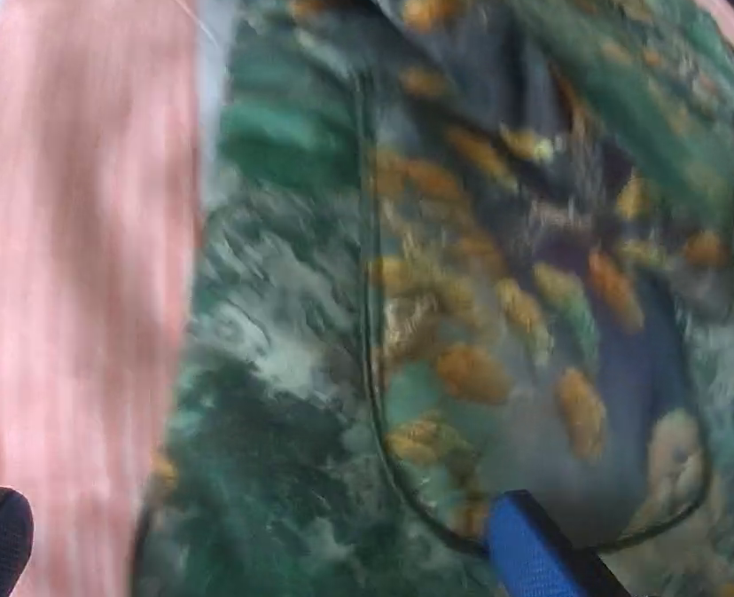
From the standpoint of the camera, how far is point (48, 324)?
0.121m

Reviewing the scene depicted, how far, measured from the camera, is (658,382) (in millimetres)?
164

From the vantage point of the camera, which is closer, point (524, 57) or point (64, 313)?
point (64, 313)

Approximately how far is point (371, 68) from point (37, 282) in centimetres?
12.6

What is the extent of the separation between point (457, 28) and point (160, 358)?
15.2 centimetres

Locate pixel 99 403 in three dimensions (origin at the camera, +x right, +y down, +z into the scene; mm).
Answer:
(-63, 25, 118)

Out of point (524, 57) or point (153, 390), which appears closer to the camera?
point (153, 390)

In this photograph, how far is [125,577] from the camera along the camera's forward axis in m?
0.104

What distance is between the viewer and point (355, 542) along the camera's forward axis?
0.396 feet

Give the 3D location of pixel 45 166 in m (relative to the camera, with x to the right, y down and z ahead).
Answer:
(-0.094, -0.042, 0.141)

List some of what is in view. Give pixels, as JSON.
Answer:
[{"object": "green patterned jacket", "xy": [485, 302]}]

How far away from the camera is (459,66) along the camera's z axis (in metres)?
0.184

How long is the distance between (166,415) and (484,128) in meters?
0.139

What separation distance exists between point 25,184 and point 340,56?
0.366 ft

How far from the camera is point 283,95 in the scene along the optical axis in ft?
0.550

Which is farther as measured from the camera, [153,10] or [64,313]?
[153,10]

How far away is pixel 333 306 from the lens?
144mm

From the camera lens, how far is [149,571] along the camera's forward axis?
10.6 centimetres
